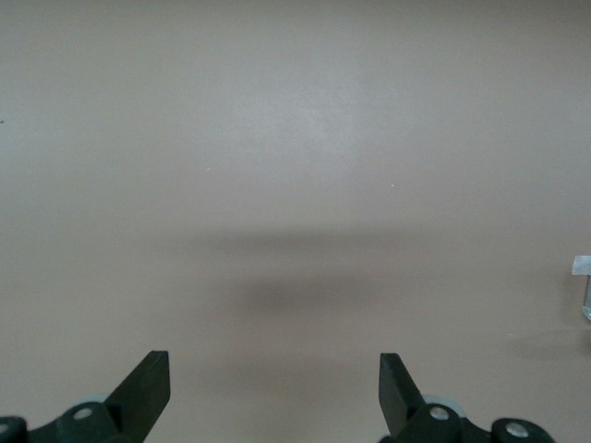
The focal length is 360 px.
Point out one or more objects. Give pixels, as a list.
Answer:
- box [584,265]

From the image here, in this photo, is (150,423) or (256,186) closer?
(150,423)

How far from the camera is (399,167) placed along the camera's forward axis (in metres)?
0.531

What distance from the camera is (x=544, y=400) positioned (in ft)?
1.932

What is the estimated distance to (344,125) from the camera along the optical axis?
522mm

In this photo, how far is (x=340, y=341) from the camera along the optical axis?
0.576 meters

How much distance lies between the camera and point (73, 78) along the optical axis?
0.517 m

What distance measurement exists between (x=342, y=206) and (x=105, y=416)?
1.520ft

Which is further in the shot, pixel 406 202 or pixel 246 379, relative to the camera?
pixel 246 379

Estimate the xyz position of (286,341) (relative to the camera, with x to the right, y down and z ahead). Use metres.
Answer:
(-0.019, 0.187, 0.578)

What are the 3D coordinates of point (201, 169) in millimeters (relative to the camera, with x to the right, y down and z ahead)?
(-145, -84, 536)

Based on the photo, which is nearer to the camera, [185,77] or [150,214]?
[185,77]

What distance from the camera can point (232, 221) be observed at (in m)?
0.548

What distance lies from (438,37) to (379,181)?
0.708ft

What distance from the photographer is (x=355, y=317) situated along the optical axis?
22.44 inches

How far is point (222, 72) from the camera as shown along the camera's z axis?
51.2 centimetres

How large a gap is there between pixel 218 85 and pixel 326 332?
1.353ft

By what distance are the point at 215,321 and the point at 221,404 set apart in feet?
0.490
